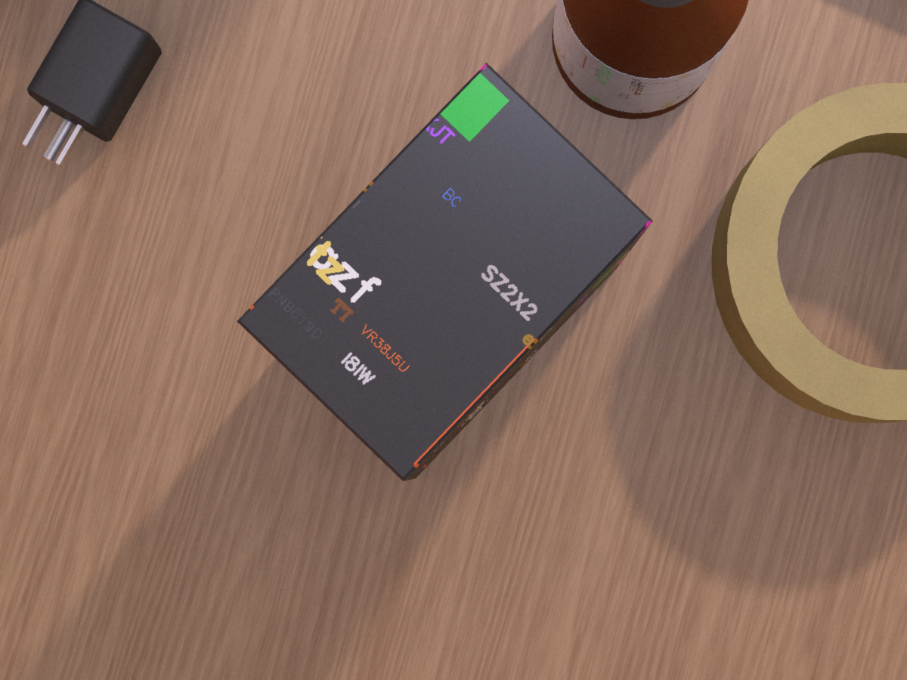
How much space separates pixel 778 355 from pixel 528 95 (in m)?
0.129

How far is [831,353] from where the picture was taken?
2.486 ft

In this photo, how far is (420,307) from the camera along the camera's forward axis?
64.6cm

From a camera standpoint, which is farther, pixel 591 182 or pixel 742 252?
pixel 742 252

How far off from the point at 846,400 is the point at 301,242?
0.626ft

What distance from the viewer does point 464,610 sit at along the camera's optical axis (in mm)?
802

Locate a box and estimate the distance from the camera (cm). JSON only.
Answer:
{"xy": [447, 273], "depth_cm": 64.7}

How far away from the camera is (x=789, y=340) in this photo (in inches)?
29.85

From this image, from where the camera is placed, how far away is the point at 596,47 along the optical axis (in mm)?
711

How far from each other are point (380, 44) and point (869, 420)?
0.682ft

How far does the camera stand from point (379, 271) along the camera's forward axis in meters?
0.647

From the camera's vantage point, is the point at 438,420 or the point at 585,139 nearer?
the point at 438,420

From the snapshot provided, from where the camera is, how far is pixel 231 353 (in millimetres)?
807

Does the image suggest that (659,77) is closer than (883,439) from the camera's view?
Yes

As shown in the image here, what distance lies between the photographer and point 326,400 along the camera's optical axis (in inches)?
25.39

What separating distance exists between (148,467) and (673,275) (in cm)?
18.9

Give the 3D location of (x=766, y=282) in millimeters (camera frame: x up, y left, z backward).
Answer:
(18, -100, -759)

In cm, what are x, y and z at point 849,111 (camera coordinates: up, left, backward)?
(7.3, -12.6, -76.2)
